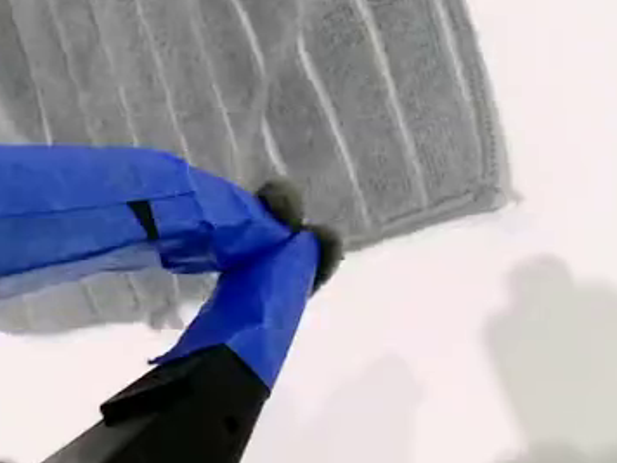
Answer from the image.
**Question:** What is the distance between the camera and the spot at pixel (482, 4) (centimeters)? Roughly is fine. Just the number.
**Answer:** 22

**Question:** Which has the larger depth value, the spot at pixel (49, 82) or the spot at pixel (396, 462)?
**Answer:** spot at pixel (49, 82)

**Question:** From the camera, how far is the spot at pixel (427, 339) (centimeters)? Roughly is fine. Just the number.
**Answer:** 25

